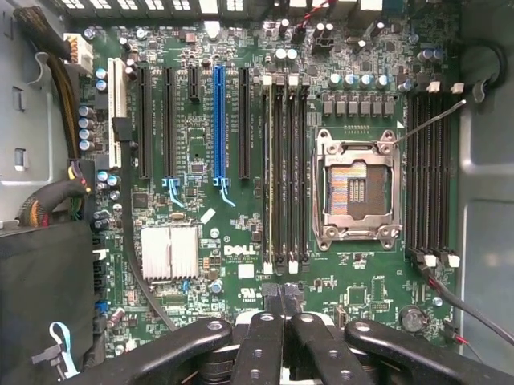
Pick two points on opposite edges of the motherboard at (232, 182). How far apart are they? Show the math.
Actual size ≈ 30.4 cm
Opposite edges: (97, 188), (455, 174)
Size in the image = √((455 − 97)² + (188 − 174)²) = 358 px
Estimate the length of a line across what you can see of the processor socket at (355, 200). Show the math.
Actual size ≈ 8.4 cm
Opposite edges: (355, 140), (356, 239)
Size in the image = √((356 − 355)² + (239 − 140)²) = 99 px
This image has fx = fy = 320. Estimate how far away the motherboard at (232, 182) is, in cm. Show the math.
Depth = focal length × actual size / size in the image = 320 × 30.4 / 358 = 27.2 cm
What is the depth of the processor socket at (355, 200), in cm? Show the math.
Depth = focal length × actual size / size in the image = 320 × 8.4 / 99 = 27.2 cm
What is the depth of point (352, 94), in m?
0.269
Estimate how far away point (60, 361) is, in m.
0.175
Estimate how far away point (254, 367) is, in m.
0.078
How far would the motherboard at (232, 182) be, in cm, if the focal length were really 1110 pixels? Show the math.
Depth = focal length × actual size / size in the image = 1110 × 30.4 / 358 = 94.3 cm
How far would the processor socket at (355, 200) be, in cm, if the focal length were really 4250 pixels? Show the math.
Depth = focal length × actual size / size in the image = 4250 × 8.4 / 99 = 360.6 cm
